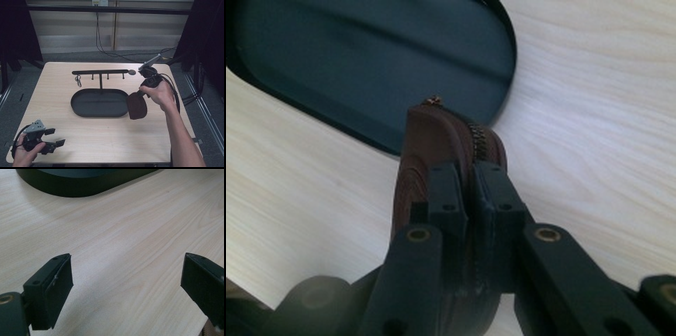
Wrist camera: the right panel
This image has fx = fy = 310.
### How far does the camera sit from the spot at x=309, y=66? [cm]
The depth is 28.7 centimeters.

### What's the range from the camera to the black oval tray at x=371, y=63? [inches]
The camera is 10.8 inches from the black oval tray at x=371, y=63.

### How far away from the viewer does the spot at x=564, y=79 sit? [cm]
I'd estimate 24.8 centimeters.

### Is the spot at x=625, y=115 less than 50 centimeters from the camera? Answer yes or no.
Yes.

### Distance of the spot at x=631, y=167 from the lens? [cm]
Somewhere near 24.1 centimeters.

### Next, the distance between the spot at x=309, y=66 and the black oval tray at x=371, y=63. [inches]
Somewhere around 2.6 inches.

